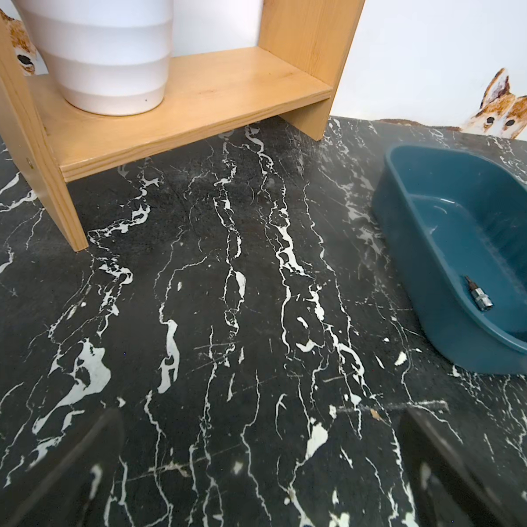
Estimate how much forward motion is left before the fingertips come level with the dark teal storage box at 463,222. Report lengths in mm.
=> 290
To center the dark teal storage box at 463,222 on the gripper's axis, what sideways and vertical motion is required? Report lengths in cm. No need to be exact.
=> 26 right, 4 down
